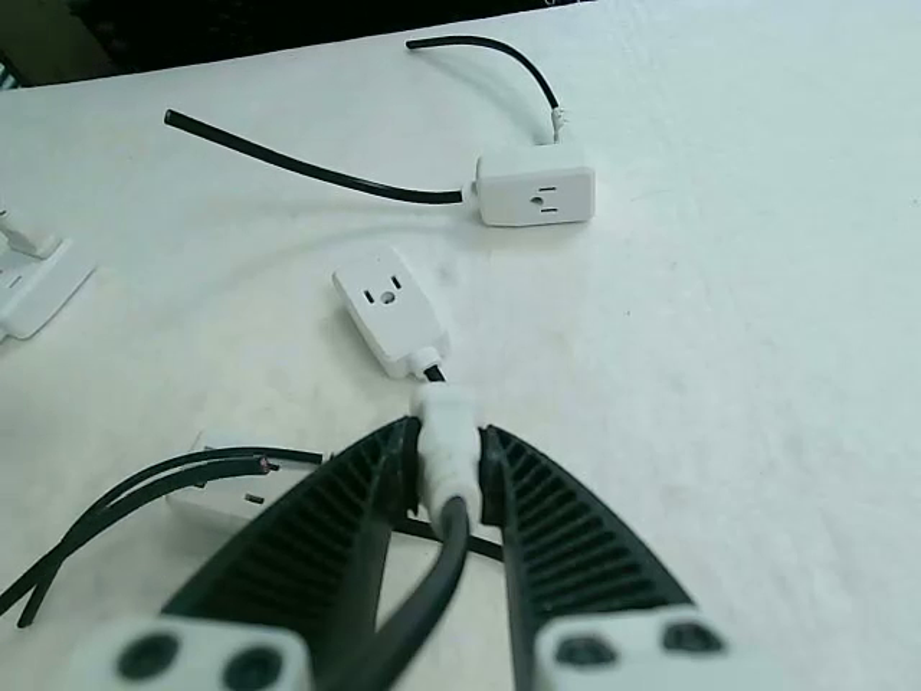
[INFO] required jaw opening for the white outlet socket seen at 390,308: 3.0 cm
[INFO] measured depth of the white outlet socket seen at 390,308: 25.1 cm
